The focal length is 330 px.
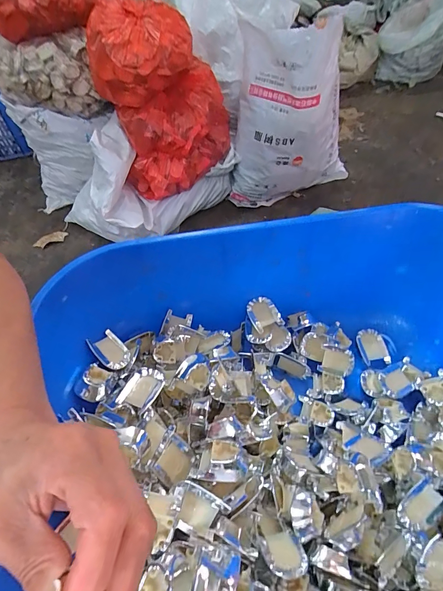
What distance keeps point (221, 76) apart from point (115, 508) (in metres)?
1.405

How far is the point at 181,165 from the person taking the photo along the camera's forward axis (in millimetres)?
1082

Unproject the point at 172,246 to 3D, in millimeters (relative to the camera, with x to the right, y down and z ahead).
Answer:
(-63, -63, 430)

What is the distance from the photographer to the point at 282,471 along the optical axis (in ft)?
1.200

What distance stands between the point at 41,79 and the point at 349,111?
142.5 cm

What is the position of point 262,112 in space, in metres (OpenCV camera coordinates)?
(0.130, -0.585, 1.066)

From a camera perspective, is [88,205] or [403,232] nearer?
[403,232]

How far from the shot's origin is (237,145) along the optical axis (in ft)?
3.874

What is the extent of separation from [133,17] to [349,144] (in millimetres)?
1137

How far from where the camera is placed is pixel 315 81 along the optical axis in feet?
3.294

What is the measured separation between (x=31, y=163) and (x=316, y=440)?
1.593 meters

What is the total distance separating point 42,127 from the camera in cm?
109.5

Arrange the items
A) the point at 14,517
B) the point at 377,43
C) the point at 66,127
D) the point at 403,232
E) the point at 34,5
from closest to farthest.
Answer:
the point at 14,517, the point at 403,232, the point at 34,5, the point at 66,127, the point at 377,43

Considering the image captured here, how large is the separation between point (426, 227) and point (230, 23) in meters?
1.046

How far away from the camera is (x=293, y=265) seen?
488 millimetres

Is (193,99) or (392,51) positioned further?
(392,51)

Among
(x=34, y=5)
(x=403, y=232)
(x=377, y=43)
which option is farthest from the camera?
(x=377, y=43)

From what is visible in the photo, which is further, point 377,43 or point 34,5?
point 377,43

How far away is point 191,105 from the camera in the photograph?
3.405ft

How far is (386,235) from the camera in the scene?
0.470 metres

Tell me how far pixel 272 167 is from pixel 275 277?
0.794 m

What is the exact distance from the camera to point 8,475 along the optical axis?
15.0 centimetres

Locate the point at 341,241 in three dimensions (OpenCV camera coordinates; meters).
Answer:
(0.171, -0.077, 0.475)
